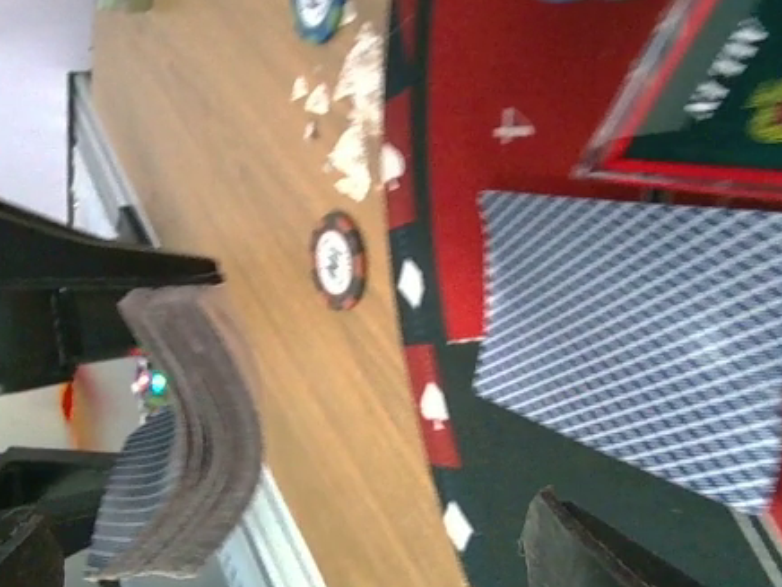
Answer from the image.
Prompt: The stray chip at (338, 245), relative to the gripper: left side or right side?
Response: right

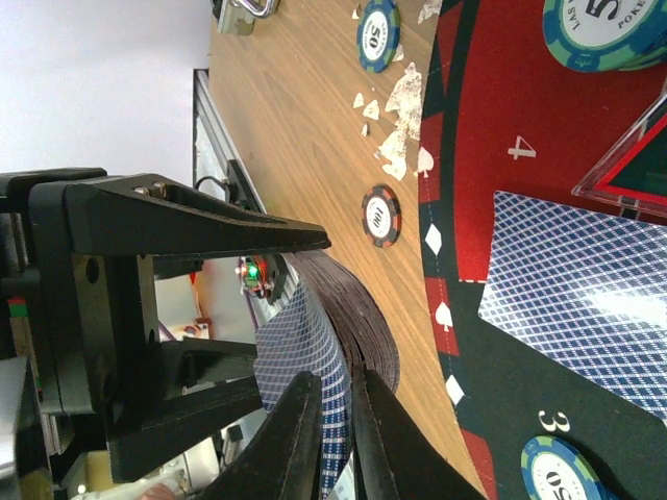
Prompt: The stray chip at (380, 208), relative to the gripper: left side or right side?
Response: right

